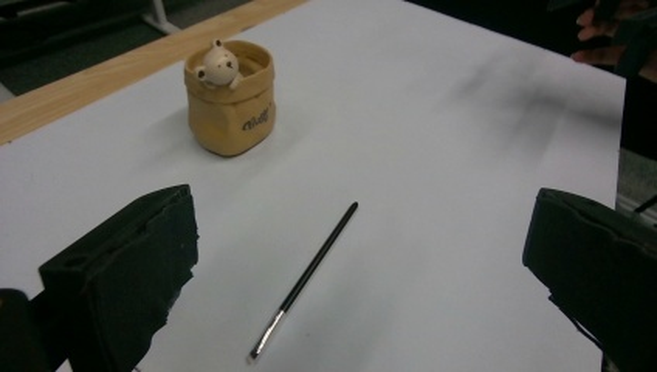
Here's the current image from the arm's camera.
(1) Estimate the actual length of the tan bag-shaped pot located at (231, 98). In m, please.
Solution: 0.107 meters
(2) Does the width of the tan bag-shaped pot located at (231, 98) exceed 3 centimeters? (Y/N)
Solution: Y
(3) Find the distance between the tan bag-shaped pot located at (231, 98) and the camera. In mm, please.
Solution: 275 millimeters
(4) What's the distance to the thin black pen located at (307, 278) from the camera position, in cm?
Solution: 24.6 centimeters
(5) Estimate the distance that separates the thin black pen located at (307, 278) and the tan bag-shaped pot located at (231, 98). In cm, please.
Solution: 15.6 centimeters
